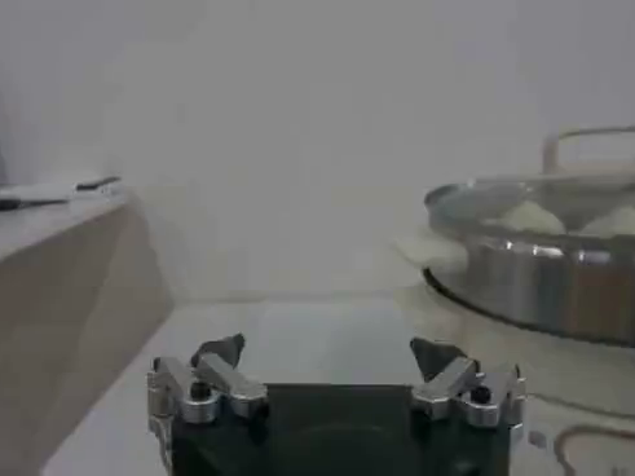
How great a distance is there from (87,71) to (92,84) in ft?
0.07

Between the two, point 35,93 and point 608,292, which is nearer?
point 608,292

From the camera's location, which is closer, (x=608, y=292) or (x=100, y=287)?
(x=608, y=292)

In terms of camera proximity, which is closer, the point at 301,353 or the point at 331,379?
the point at 331,379

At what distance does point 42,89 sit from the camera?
0.68 meters

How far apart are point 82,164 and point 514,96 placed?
0.70 metres

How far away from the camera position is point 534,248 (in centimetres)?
28.7

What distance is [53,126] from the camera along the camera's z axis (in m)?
0.70

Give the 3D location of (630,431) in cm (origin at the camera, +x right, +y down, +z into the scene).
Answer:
(21.0, 13.0, 28.9)

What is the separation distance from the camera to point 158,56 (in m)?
0.66

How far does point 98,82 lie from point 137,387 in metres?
0.48

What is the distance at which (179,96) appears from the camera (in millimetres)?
677

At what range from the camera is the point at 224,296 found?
77.2 cm

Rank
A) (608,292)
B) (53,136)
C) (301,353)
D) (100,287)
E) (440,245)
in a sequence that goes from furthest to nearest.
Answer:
(100,287), (53,136), (301,353), (440,245), (608,292)

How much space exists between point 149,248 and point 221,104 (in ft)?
0.93

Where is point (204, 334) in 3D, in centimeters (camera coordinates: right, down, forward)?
(-17.6, 15.0, 66.0)

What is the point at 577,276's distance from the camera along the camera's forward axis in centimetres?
27.2

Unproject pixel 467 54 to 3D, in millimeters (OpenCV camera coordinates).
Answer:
(221, -270, 633)

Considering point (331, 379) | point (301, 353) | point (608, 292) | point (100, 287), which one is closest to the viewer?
point (608, 292)

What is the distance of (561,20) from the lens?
602 millimetres

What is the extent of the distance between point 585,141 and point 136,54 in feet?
2.30

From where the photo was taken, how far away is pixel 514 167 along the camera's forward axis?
674 mm

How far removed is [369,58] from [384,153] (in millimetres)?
144
